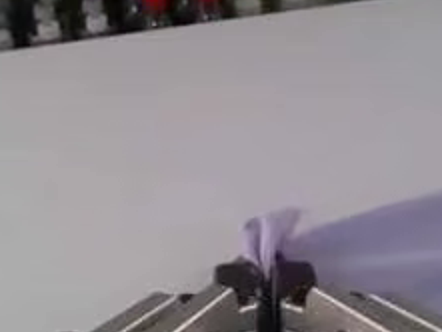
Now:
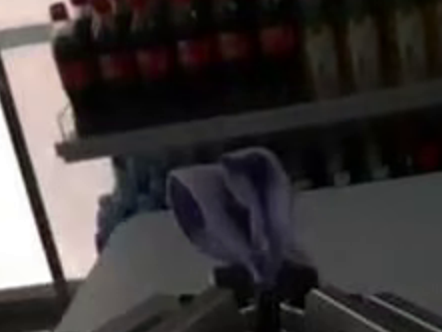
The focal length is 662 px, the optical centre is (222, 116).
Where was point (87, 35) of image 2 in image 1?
out of view
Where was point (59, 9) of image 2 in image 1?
out of view
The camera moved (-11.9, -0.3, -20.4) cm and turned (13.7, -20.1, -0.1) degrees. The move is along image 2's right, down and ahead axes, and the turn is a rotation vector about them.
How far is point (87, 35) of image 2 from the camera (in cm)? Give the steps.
In image 1: out of view, so can't triangulate
Estimated depth ≈ 116.3 cm
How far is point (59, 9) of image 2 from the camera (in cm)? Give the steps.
In image 1: out of view, so can't triangulate
Estimated depth ≈ 116.7 cm
